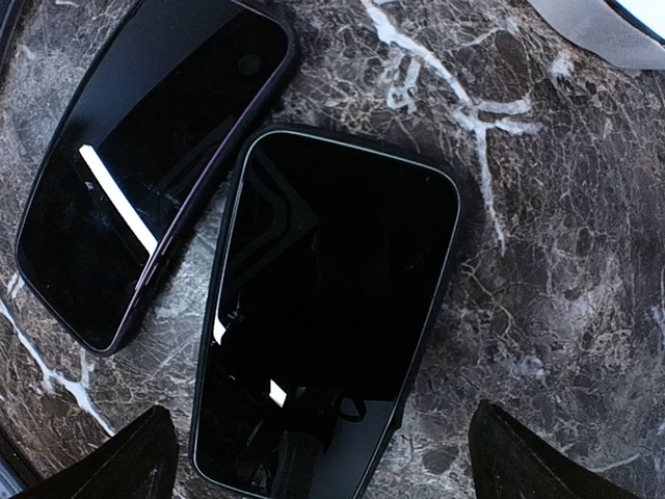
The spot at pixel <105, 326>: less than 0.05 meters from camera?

no

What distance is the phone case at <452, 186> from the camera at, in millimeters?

105 millimeters or so.

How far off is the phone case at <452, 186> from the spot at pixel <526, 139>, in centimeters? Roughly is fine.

My estimate is 4 centimeters.

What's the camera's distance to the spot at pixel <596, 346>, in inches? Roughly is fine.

5 inches, roughly.

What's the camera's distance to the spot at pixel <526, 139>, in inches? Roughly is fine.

Looks like 4 inches.

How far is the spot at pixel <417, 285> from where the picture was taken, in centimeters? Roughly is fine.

Close to 11 centimeters.

